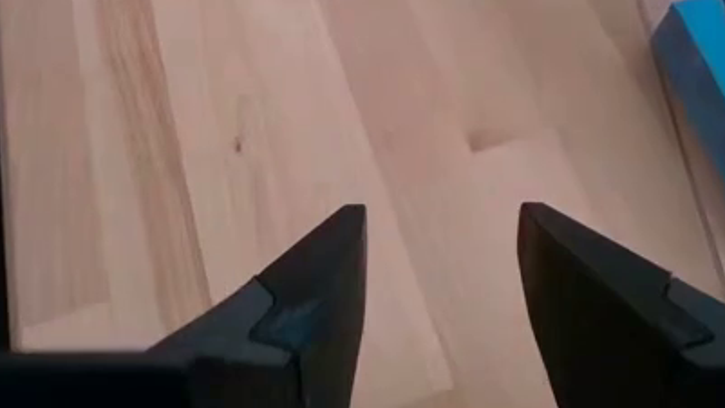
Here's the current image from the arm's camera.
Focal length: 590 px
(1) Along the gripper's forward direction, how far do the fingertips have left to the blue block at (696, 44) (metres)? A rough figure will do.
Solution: That'd be 0.17 meters.
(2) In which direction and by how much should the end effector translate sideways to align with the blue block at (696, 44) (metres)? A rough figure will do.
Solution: Looks like 0.13 meters right.
